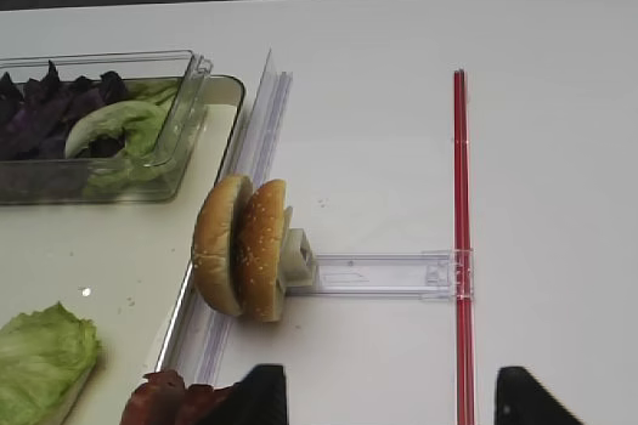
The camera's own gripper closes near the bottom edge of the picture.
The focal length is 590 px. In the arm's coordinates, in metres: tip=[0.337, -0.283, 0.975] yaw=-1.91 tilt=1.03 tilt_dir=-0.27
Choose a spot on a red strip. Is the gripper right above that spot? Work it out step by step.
Red strip: at (466, 368)
Spot straight below the gripper: below the image
Error right in the image ≈ 0.022 m
Error up in the image ≈ 0.117 m
Image right, in the arm's axes = (cos(yaw), sin(yaw)) = (cos(-1.91), sin(-1.91)) = (-0.333, -0.943)
Image up, in the arm's axes = (-sin(yaw), cos(yaw)) = (0.943, -0.333)
Move = error right × image right + error up × image up = 0.022 × (-0.333, -0.943) + 0.117 × (0.943, -0.333) = (0.103, -0.060) m
Goal = tip + move = (0.337, -0.283) + (0.103, -0.060) = (0.440, -0.343) m
Length of the move = √(0.103² + (-0.060)²) = 0.119 m
Lined up (within 0.02 m)? 0.119 ≥ 0.02, so no
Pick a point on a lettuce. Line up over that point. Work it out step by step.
Lettuce: at (50, 345)
Spot straight below the gripper: below the image
Error right in the image ≈ -0.238 m
Error up in the image ≈ 0.133 m
Image right, in the arm's axes = (cos(yaw), sin(yaw)) = (cos(-1.91), sin(-1.91)) = (-0.333, -0.943)
Image up, in the arm's axes = (-sin(yaw), cos(yaw)) = (0.943, -0.333)
Move = error right × image right + error up × image up = -0.238 × (-0.333, -0.943) + 0.133 × (0.943, -0.333) = (0.205, 0.180) m
Goal = tip + move = (0.337, -0.283) + (0.205, 0.180) = (0.542, -0.103) m
Length of the move = √(0.205² + 0.180²) = 0.273 m
Lined up to begin with (within 0.02 m)? 0.273 ≥ 0.02, so no
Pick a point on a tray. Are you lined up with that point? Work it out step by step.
Tray: at (112, 260)
Spot straight below the gripper: below the image
Error right in the image ≈ -0.228 m
Error up in the image ≈ 0.211 m
Image right, in the arm's axes = (cos(yaw), sin(yaw)) = (cos(-1.91), sin(-1.91)) = (-0.333, -0.943)
Image up, in the arm's axes = (-sin(yaw), cos(yaw)) = (0.943, -0.333)
Move = error right × image right + error up × image up = -0.228 × (-0.333, -0.943) + 0.211 × (0.943, -0.333) = (0.275, 0.145) m
Goal = tip + move = (0.337, -0.283) + (0.275, 0.145) = (0.612, -0.138) m
Length of the move = √(0.275² + 0.145²) = 0.311 m
Lined up (within 0.02 m)? 0.311 ≥ 0.02, so no
